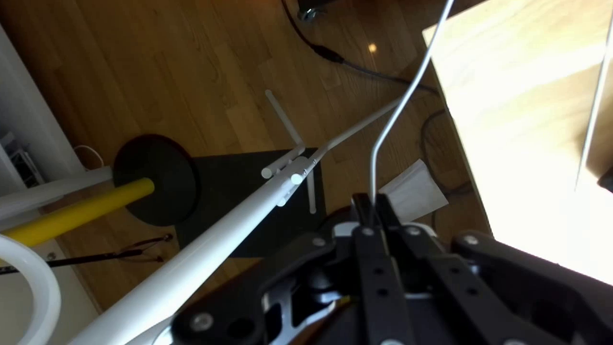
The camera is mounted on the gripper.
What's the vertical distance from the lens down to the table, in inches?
13.8 in.
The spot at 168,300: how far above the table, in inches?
5.5 in.
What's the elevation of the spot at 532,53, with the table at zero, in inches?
0.0 in.
